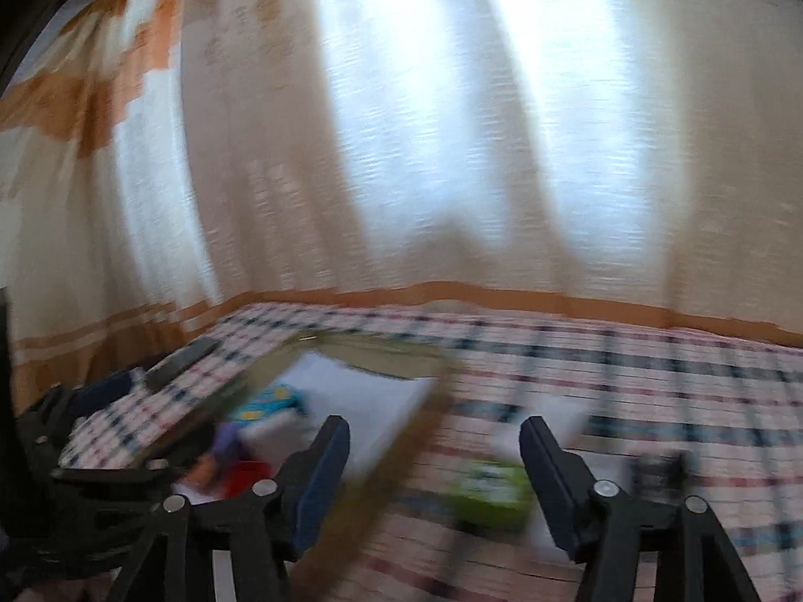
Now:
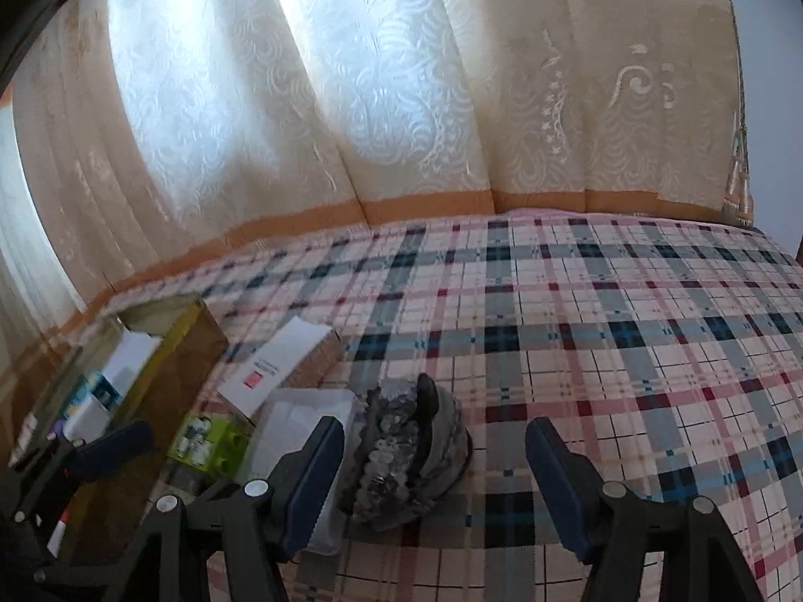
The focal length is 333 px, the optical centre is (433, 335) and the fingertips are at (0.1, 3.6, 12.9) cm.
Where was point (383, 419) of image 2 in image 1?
[644, 477]
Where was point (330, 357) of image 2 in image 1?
[581, 429]
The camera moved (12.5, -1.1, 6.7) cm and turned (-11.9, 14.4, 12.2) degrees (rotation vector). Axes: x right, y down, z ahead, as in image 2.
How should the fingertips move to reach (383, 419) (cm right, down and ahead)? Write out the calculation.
In image 1: (644, 477)
Lens distortion: too large to triangulate
Estimated depth ≈ 14.0 cm
Right of the camera ≈ -2.2 cm
Down from the camera ≈ 3.7 cm
From the fingertips = (right, down, depth) - fingertips = (-2.2, 3.7, 14.0) - (0.1, 3.6, 12.9) = (-2.3, 0.1, 1.1) cm
Between the fingers? maybe
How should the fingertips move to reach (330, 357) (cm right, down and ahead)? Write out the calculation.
In image 1: (581, 429)
Lens distortion: too large to triangulate
Estimated depth ≈ 20.0 cm
Right of the camera ≈ -6.4 cm
Down from the camera ≈ 1.4 cm
From the fingertips = (right, down, depth) - fingertips = (-6.4, 1.4, 20.0) - (0.1, 3.6, 12.9) = (-6.5, -2.2, 7.1) cm
Between the fingers? no
